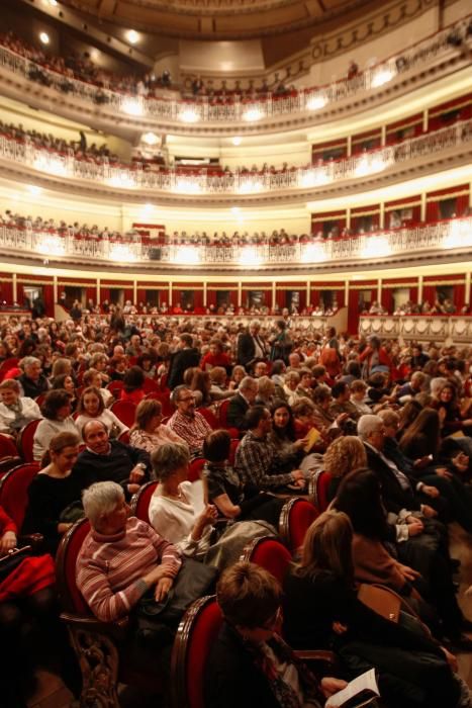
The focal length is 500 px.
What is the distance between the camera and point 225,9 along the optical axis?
24234mm

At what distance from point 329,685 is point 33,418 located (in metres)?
3.85

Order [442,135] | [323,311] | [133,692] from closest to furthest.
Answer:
[133,692] < [442,135] < [323,311]

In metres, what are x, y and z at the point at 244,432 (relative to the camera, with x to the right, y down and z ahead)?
(0.08, 0.80, 5.12)

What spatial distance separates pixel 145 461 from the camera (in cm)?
376

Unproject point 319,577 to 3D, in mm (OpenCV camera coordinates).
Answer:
(349, 928, 2100)

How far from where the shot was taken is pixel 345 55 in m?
22.2

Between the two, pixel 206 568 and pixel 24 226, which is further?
pixel 24 226

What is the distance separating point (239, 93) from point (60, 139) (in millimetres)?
9036

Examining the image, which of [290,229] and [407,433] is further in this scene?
[290,229]

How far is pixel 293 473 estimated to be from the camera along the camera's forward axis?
12.8 feet

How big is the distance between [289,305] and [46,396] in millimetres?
20439

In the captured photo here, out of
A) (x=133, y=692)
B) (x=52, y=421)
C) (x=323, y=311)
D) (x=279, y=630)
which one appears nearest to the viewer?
(x=279, y=630)

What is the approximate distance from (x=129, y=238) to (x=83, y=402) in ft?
61.6

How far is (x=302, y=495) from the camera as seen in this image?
12.8 ft

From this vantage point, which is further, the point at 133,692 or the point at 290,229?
the point at 290,229

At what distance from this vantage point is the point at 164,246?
22.4 m

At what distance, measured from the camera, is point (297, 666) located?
1.89m

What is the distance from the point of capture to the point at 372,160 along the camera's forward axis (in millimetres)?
19688

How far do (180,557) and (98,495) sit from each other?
0.54 meters

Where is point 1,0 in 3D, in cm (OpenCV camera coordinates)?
(-959, -1444, 2061)

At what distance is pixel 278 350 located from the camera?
9555mm

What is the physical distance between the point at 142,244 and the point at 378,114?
36.7ft
